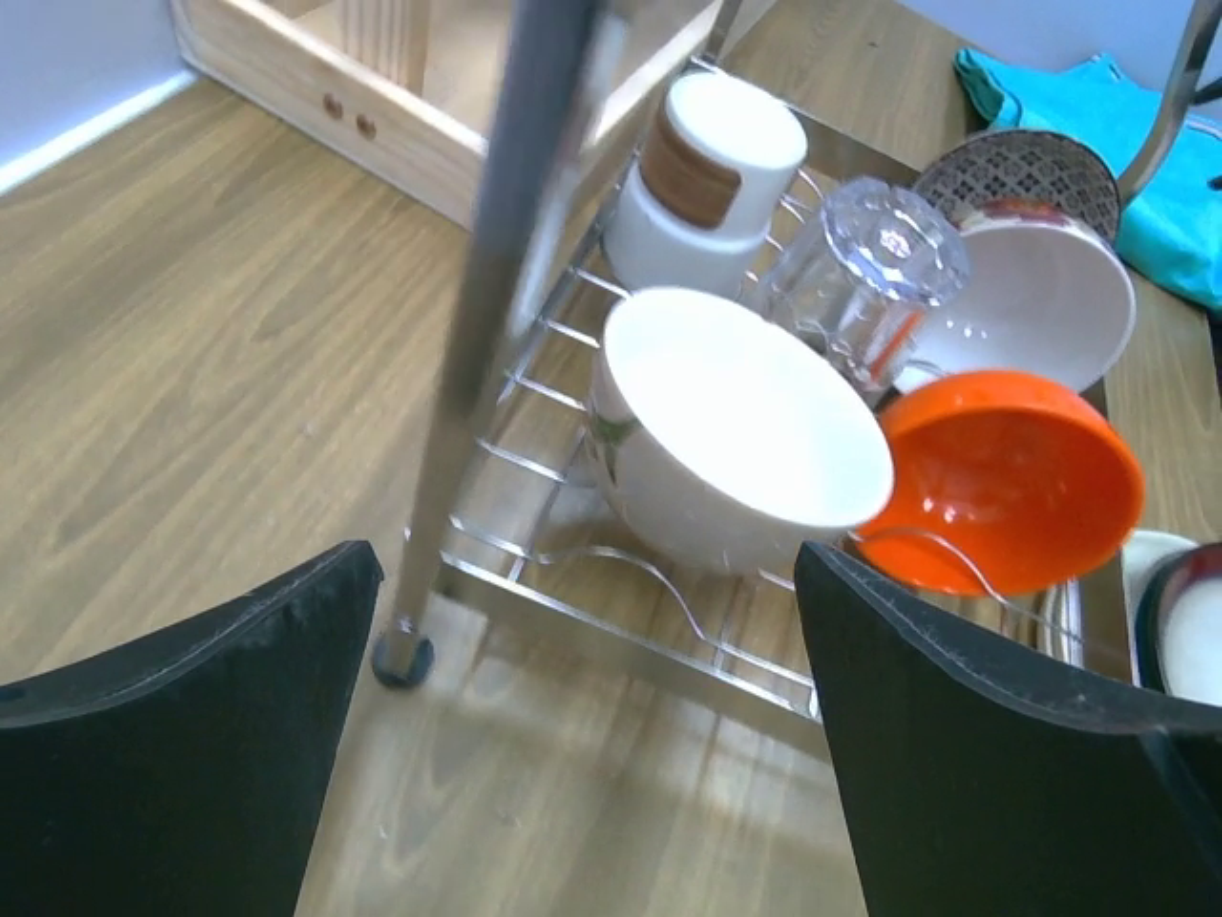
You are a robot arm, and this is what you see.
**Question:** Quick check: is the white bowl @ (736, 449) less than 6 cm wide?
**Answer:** no

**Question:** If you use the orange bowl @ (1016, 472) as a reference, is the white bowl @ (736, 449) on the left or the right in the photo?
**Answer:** left

